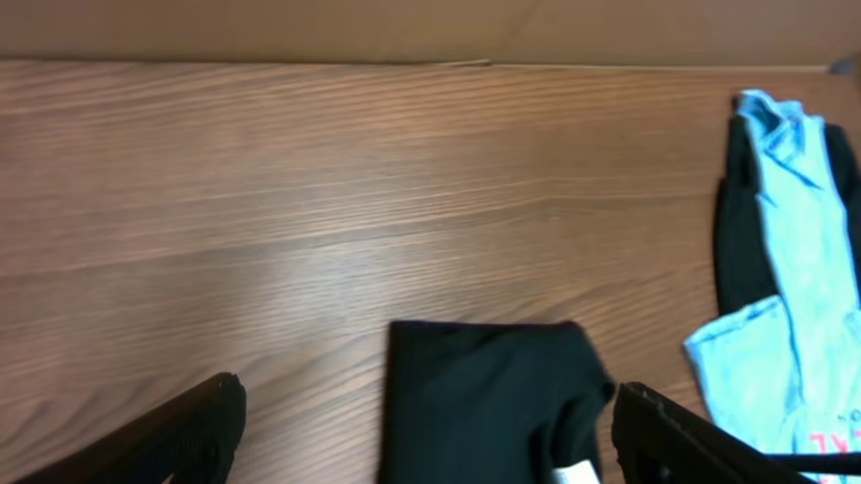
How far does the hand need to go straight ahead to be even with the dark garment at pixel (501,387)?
Approx. 23.8 centimeters.
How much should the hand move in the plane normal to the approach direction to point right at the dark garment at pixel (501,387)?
Shift 6.5 centimeters to the right and 23.0 centimeters down.
